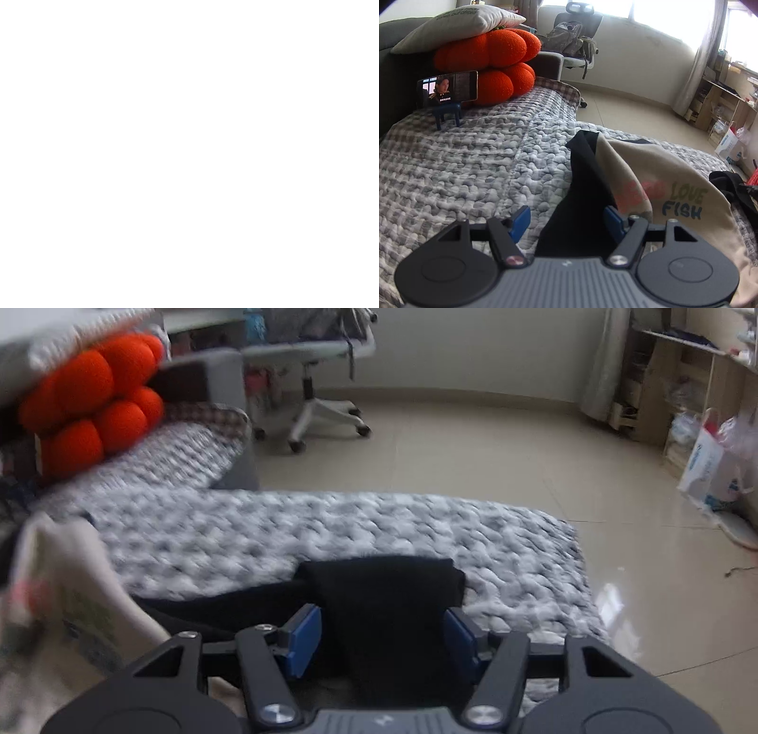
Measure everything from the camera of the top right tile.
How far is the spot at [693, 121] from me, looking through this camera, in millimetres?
It's about 1914 mm away.
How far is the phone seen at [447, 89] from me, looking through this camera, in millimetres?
It's about 313 mm away.
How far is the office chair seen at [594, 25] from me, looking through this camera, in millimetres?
It's about 1218 mm away.
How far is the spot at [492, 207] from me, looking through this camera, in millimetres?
It's about 207 mm away.
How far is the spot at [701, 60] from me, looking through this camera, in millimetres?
It's about 1455 mm away.
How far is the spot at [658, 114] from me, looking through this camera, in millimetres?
It's about 1924 mm away.
